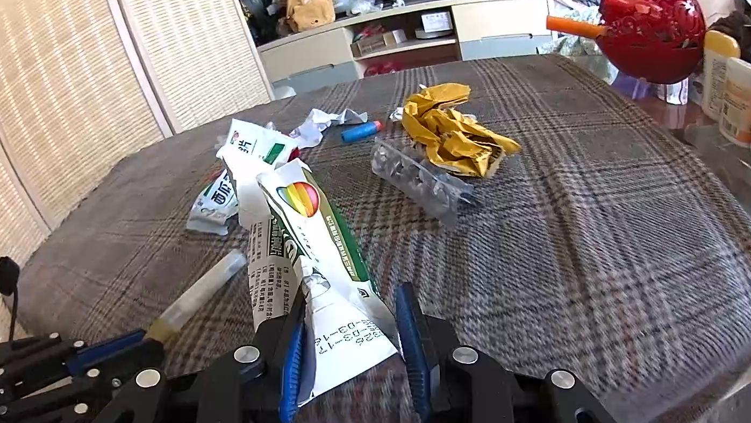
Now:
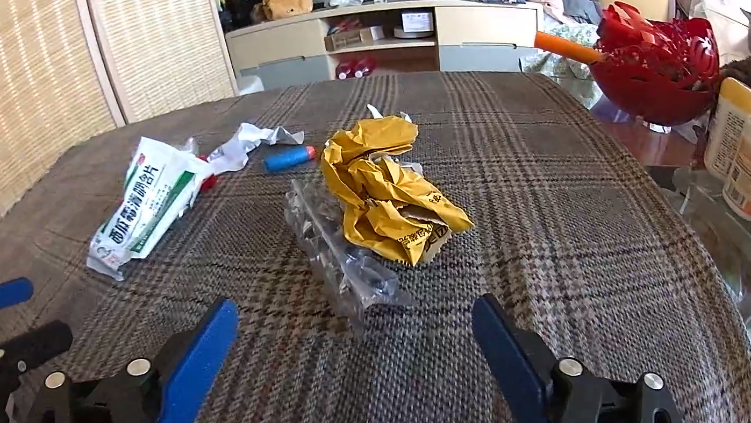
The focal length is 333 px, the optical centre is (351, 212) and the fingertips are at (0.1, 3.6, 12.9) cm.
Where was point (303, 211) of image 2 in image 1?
[390, 155]
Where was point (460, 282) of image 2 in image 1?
[515, 191]
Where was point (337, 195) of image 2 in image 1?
[419, 136]
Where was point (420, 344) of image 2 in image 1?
[496, 229]
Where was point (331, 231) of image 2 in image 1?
[418, 162]
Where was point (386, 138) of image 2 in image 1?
[448, 95]
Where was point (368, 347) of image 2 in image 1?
[459, 235]
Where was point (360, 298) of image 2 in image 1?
[452, 195]
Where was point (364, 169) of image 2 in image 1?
[437, 115]
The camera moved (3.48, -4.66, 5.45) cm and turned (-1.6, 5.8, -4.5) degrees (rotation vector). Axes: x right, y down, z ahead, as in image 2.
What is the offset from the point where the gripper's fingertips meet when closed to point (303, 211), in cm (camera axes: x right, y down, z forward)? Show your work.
Match in image 1: (390, 155)
Lens distortion: small
Without the rotation = (390, 155) rotated by (1.6, -5.8, 4.5) degrees = (361, 148)
Parallax in y = 148 - 211 = -63 px
Pixels from centre = 148 - 212 = -64 px
Depth = (focal length * move down - pixels from centre * move ahead) / parallax = (333 * (-4.66) - (-64) * 5.45) / (-63) = (-1551.78 - (-348.8)) / (-63) = -1202.98 / (-63) = 19.1 cm
Right of the camera = (x - centre x) * depth / focal length = (303 - 351) * 19.1 / 333 = -2.8 cm
Down from the camera = (y - centre y) * depth / focal length = (211 - 212) * 19.1 / 333 = -0.1 cm
Offset = (right, down, depth) - fingertips = (-2.8, -0.1, 19.1) - (0.1, 3.6, 12.9) = (-2.9, -3.7, 6.2) cm
Between the fingers? no
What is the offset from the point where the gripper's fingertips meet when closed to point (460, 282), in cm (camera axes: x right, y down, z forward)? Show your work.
Match in image 1: (515, 191)
Lens distortion: noticeable, but triangulation still works here
Without the rotation = (515, 191) rotated by (1.6, -5.8, 4.5) degrees = (477, 194)
Parallax in y = 194 - 282 = -88 px
Pixels from centre = 194 - 212 = -18 px
Depth = (focal length * move down - pixels from centre * move ahead) / parallax = (333 * (-4.66) - (-18) * 5.45) / (-88) = (-1551.78 - (-98.1)) / (-88) = -1453.68 / (-88) = 16.5 cm
Right of the camera ≈ 5.7 cm
Down from the camera ≈ 3.6 cm
Offset = (right, down, depth) - fingertips = (5.7, 3.6, 16.5) - (0.1, 3.6, 12.9) = (5.6, 0.0, 3.6) cm
Between the fingers? no
